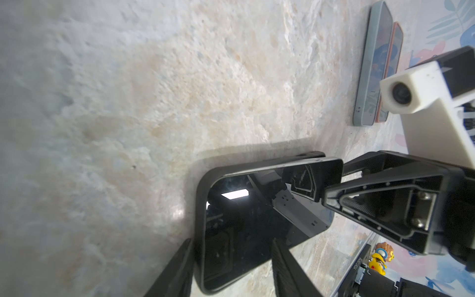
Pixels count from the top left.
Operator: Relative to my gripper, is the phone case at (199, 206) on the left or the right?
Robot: left
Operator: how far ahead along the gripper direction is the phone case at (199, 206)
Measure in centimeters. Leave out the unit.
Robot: 0.8
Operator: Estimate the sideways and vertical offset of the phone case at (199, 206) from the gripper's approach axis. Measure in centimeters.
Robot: 1.8 to the left, 2.2 up
